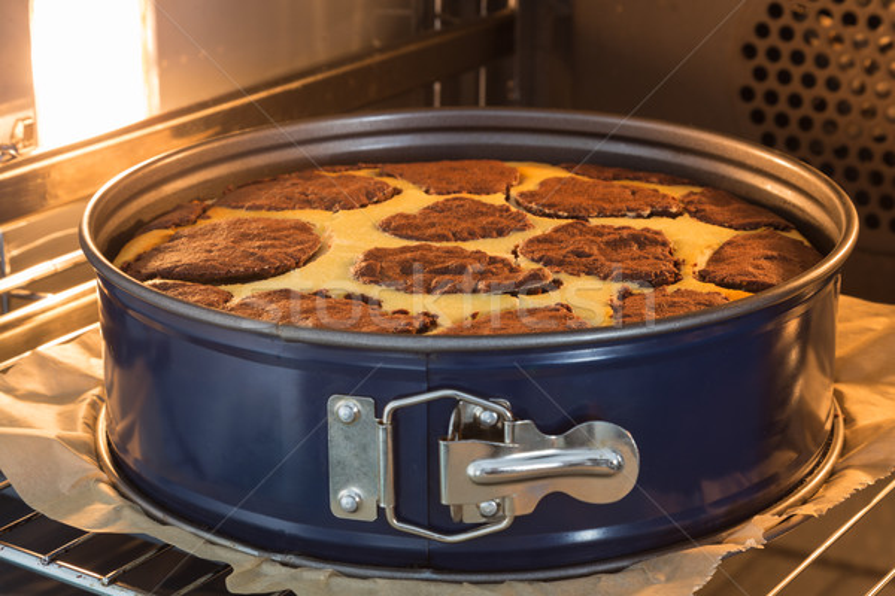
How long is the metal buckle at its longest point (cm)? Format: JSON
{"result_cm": 9.4}
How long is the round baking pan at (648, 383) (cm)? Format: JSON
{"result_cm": 23.2}
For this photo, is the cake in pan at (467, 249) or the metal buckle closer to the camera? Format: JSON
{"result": "metal buckle"}
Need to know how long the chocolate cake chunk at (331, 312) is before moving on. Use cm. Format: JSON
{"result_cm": 7.2}
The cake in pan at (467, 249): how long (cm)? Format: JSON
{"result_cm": 27.0}
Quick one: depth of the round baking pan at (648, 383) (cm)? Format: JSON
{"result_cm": 54.5}
